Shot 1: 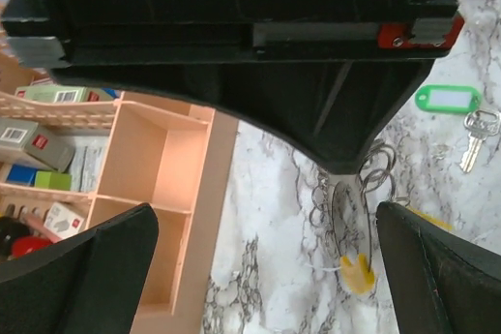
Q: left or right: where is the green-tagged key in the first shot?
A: right
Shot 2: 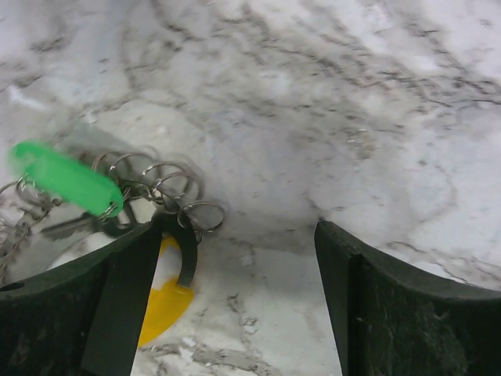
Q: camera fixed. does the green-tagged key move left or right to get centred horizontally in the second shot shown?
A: right
